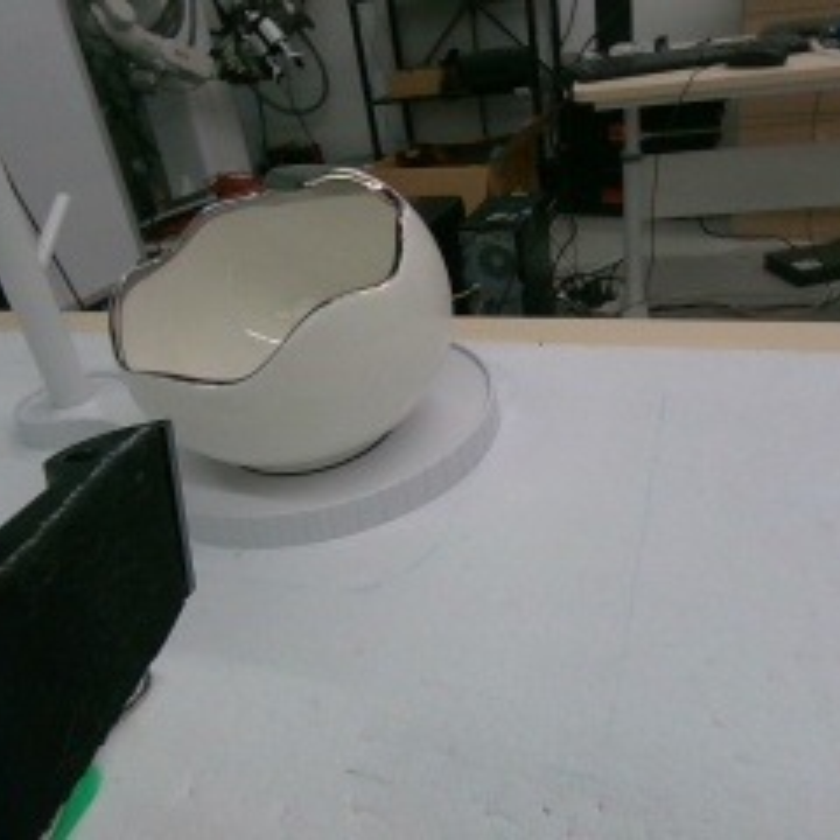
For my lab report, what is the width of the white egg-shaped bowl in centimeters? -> 12.4 cm.
